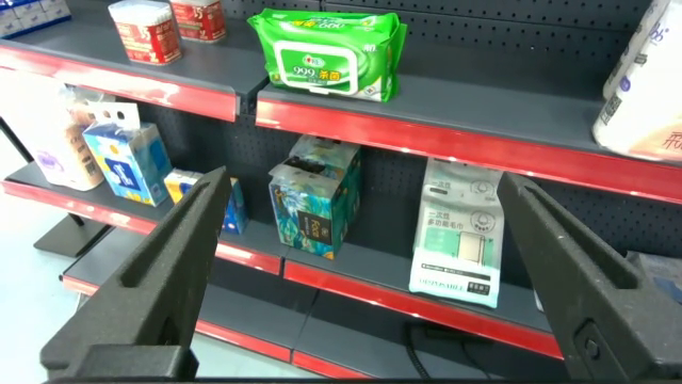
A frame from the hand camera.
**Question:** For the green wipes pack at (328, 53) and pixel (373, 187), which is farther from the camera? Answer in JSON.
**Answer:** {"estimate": "pixel (373, 187)"}

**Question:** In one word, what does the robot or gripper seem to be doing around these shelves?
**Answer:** Picking

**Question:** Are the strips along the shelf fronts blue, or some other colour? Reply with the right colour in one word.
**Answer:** Red

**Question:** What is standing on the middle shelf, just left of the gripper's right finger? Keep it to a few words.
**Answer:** A white and pale green packet

